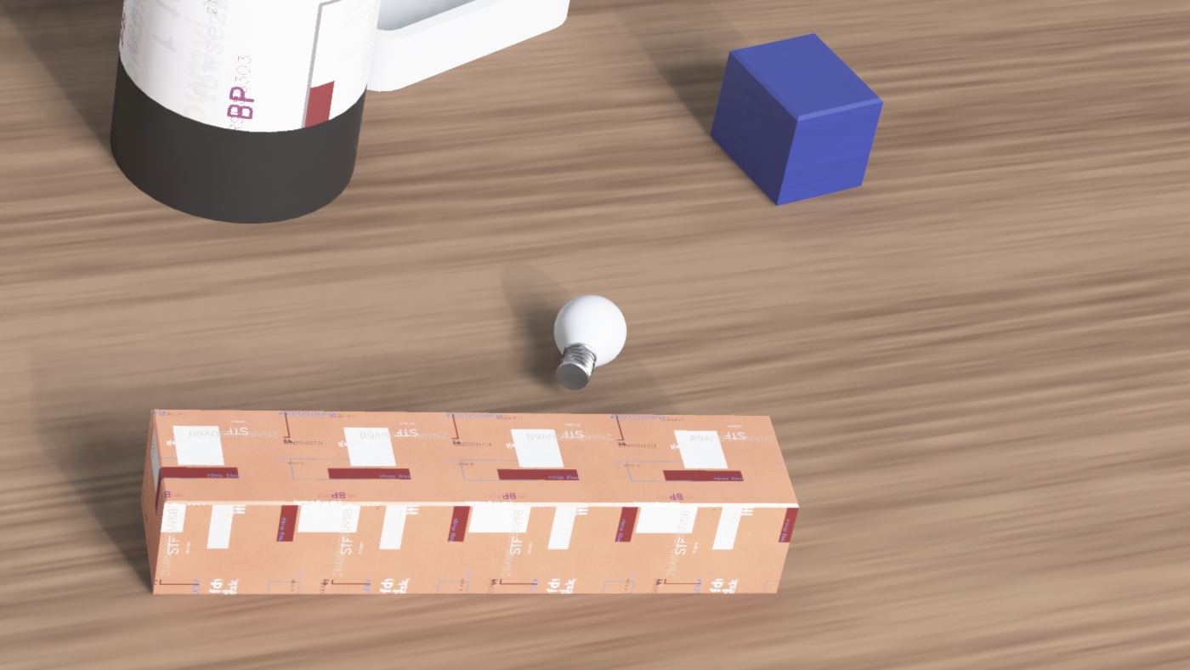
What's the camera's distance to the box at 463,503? around 1.14 metres
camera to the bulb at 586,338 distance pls around 1.24 metres
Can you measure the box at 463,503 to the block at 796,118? around 0.26 metres
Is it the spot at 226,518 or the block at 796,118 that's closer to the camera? the spot at 226,518
